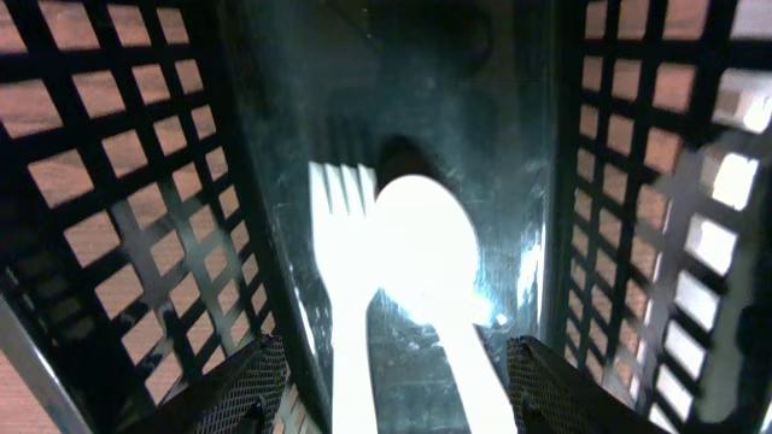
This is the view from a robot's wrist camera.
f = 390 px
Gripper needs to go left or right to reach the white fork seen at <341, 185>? left
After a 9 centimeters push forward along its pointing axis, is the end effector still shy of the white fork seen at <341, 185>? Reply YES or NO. NO
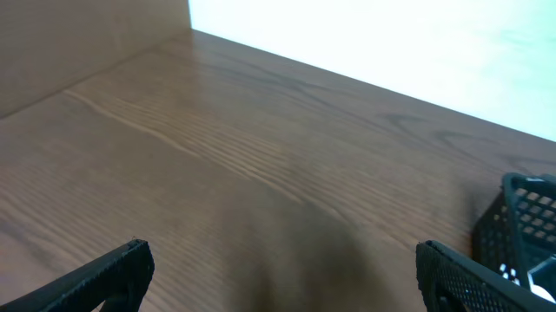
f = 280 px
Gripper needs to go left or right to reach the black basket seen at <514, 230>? right
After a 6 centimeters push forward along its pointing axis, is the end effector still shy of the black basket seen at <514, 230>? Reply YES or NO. YES
